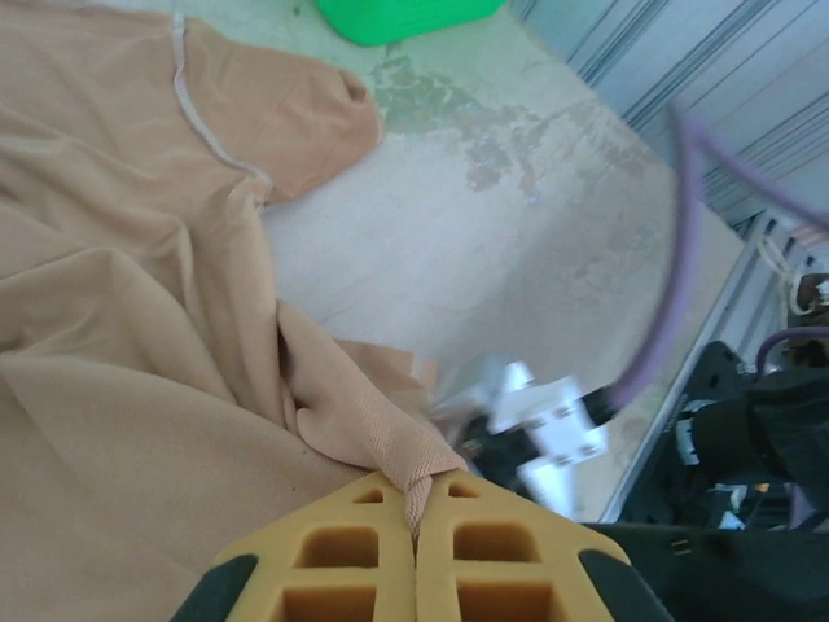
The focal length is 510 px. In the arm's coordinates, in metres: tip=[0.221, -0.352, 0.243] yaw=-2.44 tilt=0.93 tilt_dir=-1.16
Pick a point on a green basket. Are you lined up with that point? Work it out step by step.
Green basket: pixel (367, 22)
Where the gripper would land if it went straight down: (270, 520)
Error right in the image ≈ 0.028 m
Error up in the image ≈ 0.371 m
Image right, in the arm's axes = (cos(yaw), sin(yaw)) = (cos(-2.44), sin(-2.44)) = (-0.764, -0.645)
Image up, in the arm's axes = (-sin(yaw), cos(yaw)) = (0.645, -0.764)
Move = error right · image right + error up · image up = 0.028 · (-0.764, -0.645) + 0.371 · (0.645, -0.764) = (0.218, -0.302) m
Goal = tip + move = (0.221, -0.352) + (0.218, -0.302) = (0.439, -0.654) m
Length of the move = √(0.218² + (-0.302)²) = 0.372 m
Lined up (within 0.02 m)? 0.372 ≥ 0.02, so no
